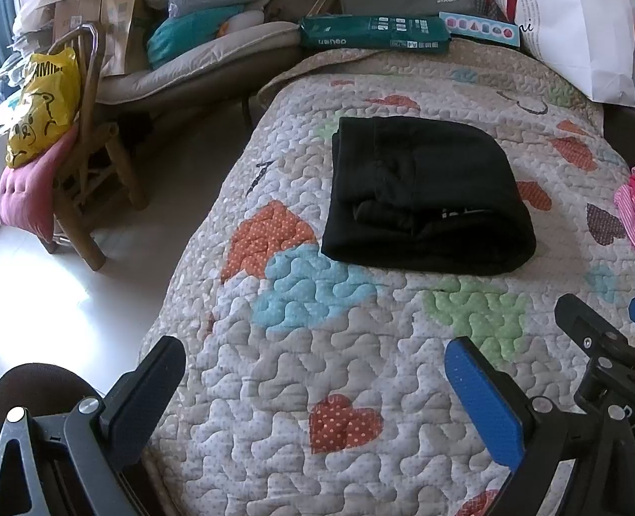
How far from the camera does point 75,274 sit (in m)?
0.710

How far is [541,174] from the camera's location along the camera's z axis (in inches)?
12.88

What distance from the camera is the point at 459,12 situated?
51.8cm

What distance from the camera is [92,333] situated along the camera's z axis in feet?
1.928

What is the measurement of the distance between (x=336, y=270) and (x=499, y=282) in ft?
0.470

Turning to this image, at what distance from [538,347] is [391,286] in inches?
5.26

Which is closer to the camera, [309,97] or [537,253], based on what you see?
[537,253]

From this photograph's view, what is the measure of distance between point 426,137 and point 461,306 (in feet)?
0.562

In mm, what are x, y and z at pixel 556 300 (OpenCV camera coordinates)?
(215, 40, 214)

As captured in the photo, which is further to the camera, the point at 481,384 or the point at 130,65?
the point at 130,65

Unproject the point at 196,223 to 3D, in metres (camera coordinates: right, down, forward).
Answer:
(-0.328, -0.091, 0.784)

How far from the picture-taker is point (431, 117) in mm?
394

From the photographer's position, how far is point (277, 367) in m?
0.199

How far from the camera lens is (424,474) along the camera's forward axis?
0.145 metres

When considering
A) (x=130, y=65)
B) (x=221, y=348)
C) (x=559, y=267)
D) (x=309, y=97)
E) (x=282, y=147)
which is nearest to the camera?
(x=221, y=348)

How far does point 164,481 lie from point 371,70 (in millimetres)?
720

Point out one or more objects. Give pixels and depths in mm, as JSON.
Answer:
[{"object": "black pants", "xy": [422, 197], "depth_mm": 223}, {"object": "quilted heart-pattern bedspread", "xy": [317, 362], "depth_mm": 199}, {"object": "wooden chair", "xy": [87, 172], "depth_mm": 638}]

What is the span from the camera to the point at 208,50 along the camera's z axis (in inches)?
19.98
